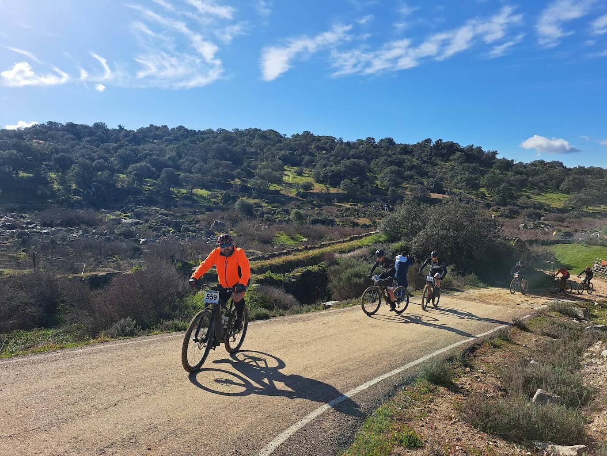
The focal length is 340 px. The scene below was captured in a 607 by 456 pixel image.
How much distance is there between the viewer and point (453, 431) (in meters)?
4.26

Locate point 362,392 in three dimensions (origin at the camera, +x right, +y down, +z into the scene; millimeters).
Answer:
(871, 2401, 5012)

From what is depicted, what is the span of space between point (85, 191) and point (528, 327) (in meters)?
63.7

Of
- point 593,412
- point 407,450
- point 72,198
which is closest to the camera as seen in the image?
point 407,450

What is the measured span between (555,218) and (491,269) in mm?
40731

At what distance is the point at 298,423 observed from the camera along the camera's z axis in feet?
13.2

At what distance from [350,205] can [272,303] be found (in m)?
51.7

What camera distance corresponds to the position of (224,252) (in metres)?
5.54

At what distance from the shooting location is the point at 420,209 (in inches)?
1054

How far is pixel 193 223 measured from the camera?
157 ft

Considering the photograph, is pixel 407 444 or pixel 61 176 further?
pixel 61 176

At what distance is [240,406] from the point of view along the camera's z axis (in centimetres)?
430

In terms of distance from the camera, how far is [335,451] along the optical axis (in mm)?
3662

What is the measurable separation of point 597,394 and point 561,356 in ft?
5.74

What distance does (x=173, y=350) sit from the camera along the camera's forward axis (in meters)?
6.09

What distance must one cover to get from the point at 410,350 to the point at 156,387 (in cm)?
484

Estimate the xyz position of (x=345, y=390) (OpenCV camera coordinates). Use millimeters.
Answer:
(618, 2375, 5012)

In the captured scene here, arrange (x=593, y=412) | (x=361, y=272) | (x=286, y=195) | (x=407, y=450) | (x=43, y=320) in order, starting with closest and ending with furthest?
(x=407, y=450)
(x=593, y=412)
(x=43, y=320)
(x=361, y=272)
(x=286, y=195)

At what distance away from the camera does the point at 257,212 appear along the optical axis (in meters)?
55.9

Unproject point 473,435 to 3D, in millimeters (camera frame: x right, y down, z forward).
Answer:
(2079, 2542, 4188)

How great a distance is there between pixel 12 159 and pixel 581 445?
243ft

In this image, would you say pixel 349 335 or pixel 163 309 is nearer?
pixel 349 335

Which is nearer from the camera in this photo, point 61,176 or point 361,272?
point 361,272
